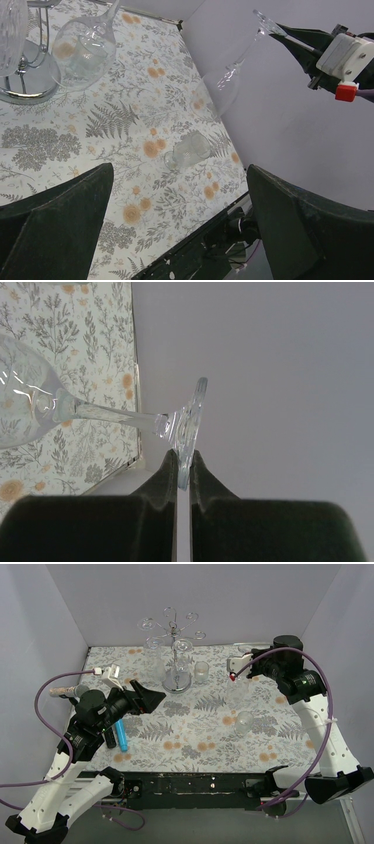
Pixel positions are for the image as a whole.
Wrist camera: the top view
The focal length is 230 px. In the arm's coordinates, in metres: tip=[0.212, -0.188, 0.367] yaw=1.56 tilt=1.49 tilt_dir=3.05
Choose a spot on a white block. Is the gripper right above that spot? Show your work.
White block: at (350, 53)
Where the gripper would land: (42, 240)
Offset right in the image ≈ 0.151 m
Offset up in the image ≈ 0.149 m
Image right, in the arm's axes = (cos(yaw), sin(yaw)) = (cos(1.56), sin(1.56)) = (0.011, 1.000)
Image up, in the arm's axes = (-sin(yaw), cos(yaw)) = (-1.000, 0.011)
Move = offset right * image right + offset up * image up = 0.151 * (0.011, 1.000) + 0.149 * (-1.000, 0.011) = (-0.147, 0.153) m
New position = tip + move = (0.212, -0.188) + (-0.147, 0.153) = (0.065, -0.035) m
Distance to move = sqrt((-0.147)^2 + 0.153^2) = 0.212 m
Lined up (within 0.02 m)? 0.212 >= 0.02, so no
